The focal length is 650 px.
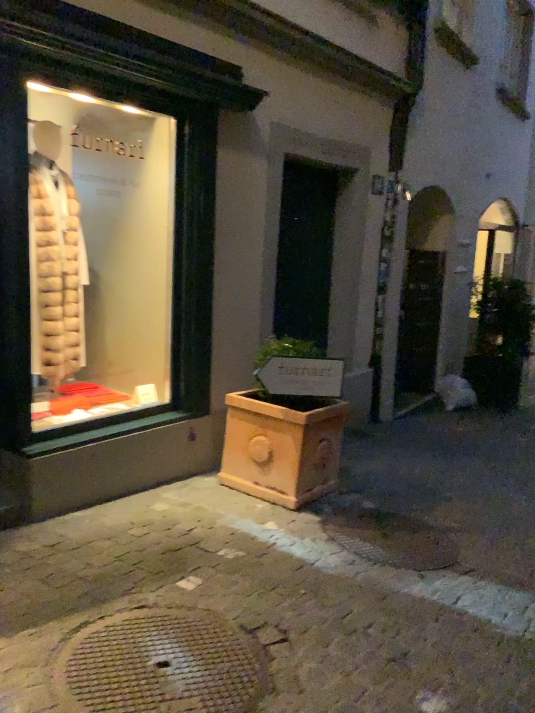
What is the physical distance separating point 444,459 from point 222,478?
190cm

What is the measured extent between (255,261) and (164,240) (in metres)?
0.76

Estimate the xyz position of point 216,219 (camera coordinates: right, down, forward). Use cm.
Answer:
(-32, -87, 407)

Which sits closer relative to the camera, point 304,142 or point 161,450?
point 161,450

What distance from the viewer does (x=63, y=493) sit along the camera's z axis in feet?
11.0

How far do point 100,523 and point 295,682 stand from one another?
1.42 metres

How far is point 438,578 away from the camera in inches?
117

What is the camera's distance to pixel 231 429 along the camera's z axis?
12.8 ft

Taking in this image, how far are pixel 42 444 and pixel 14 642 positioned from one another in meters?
1.22

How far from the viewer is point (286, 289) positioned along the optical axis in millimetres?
4974

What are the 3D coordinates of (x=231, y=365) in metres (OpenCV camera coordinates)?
(-0.25, 0.06, 4.39)

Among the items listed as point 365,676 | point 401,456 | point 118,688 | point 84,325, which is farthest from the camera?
point 401,456

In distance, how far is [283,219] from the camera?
4.75 metres

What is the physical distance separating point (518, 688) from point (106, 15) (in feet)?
11.1

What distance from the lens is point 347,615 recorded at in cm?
255

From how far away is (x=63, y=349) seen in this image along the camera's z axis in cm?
381

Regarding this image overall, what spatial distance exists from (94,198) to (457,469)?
3141 mm

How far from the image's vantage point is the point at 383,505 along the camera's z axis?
12.7 ft

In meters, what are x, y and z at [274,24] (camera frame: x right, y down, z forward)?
(0.04, -2.10, 4.06)

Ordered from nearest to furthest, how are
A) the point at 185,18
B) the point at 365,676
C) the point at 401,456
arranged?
1. the point at 365,676
2. the point at 185,18
3. the point at 401,456

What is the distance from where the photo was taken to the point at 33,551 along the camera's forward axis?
2.84 metres

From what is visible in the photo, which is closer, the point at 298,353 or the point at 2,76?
the point at 2,76

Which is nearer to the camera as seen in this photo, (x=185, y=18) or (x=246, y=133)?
(x=185, y=18)
